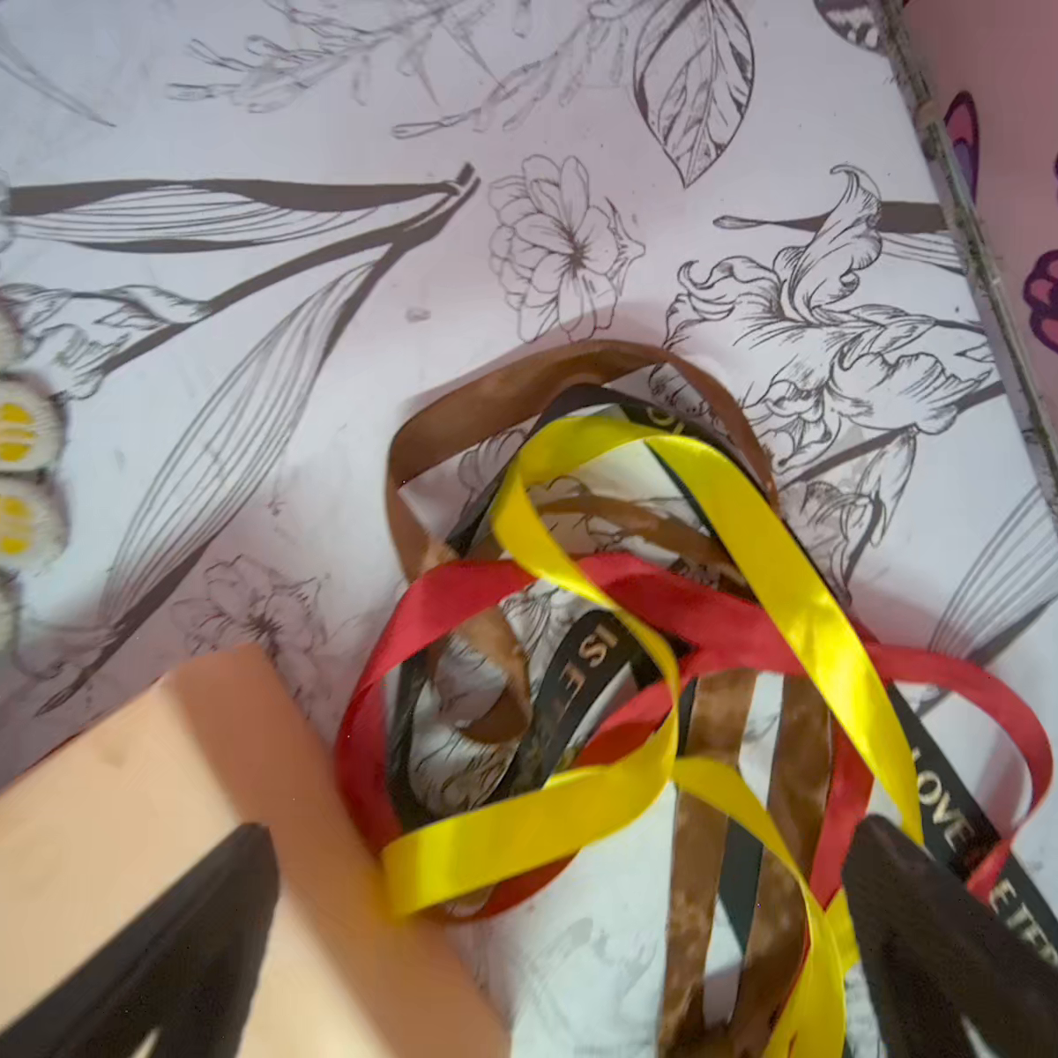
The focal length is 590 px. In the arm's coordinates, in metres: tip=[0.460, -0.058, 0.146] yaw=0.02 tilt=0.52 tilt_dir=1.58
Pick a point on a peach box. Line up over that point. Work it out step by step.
Peach box: at (91, 823)
Where the gripper would land: (560, 691)
Gap right in the picture ≈ -0.125 m
Gap up in the picture ≈ -0.022 m
Picture right, in the arm's axes = (cos(yaw), sin(yaw)) = (cos(0.02), sin(0.02)) = (1.000, 0.020)
Picture up, in the arm's axes = (-sin(yaw), cos(yaw)) = (-0.020, 1.000)
Move = gap right × picture right + gap up × picture up = -0.125 × (1.000, 0.020) + (-0.022) × (-0.020, 1.000) = (-0.125, -0.024) m
Target = tip + move = (0.460, -0.058) + (-0.125, -0.024) = (0.335, -0.082) m
Distance to move = √((-0.125)² + (-0.024)²) = 0.127 m
Lined up to begin with (within 0.02 m)? 0.127 ≥ 0.02, so no
